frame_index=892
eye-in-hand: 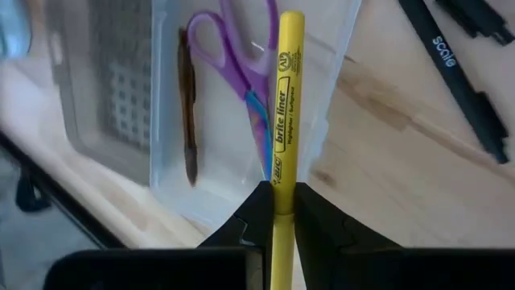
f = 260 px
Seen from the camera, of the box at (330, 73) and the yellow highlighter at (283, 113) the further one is the box.
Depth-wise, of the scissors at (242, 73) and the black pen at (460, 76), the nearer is the black pen.
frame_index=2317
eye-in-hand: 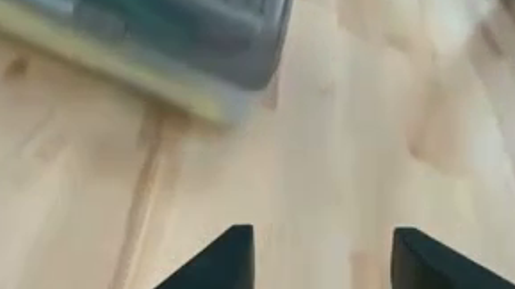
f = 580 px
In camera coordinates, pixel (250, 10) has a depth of 10.3 inches.
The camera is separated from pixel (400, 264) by 3.9 inches.
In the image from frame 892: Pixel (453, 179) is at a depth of 6.4 inches.
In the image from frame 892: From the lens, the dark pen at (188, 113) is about 9.0 inches away.
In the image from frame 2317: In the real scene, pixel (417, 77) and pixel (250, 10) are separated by 7.1 inches, point to point.
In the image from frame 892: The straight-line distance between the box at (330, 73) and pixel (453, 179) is 4.1 inches.
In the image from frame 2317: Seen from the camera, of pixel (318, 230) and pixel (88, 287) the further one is pixel (318, 230).
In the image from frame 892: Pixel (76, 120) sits 12.2 inches from the camera.
